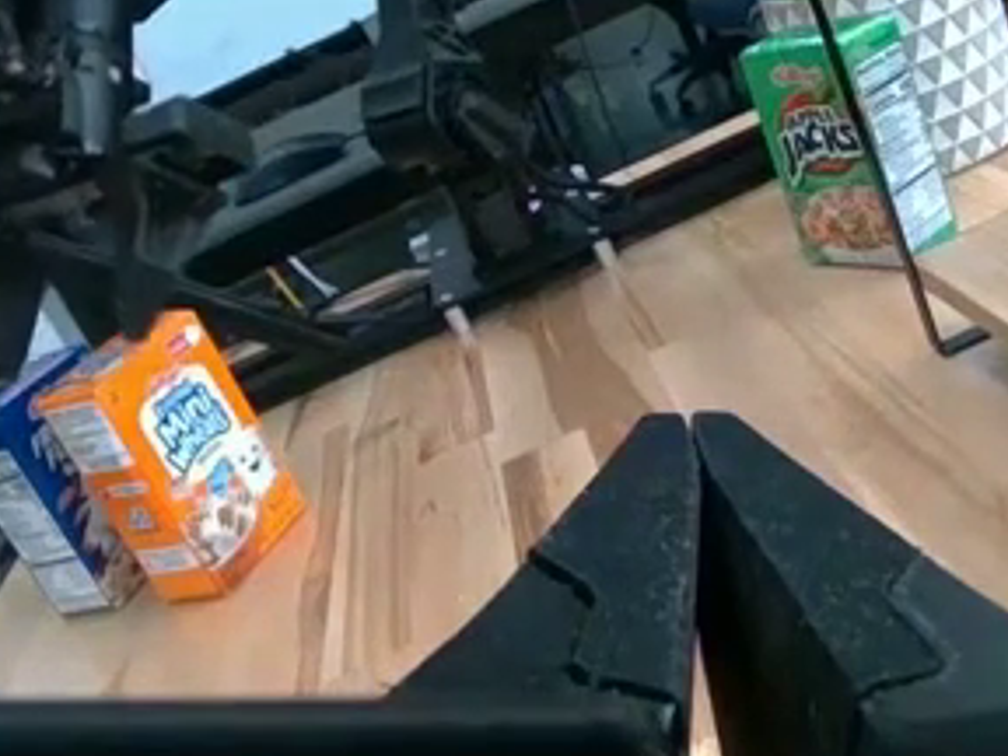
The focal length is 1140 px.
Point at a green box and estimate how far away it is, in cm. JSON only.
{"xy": [824, 162], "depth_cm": 58.6}
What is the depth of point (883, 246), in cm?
57.7
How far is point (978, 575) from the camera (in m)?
0.360
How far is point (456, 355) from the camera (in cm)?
72.2
